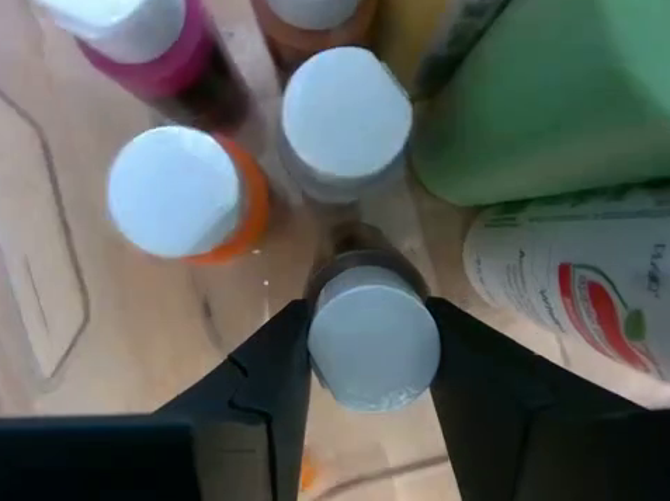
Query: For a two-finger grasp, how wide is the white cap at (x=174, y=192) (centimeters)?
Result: I'd put it at 2.6 centimeters.
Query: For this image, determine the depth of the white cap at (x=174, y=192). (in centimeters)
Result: Approximately 9.2 centimeters.
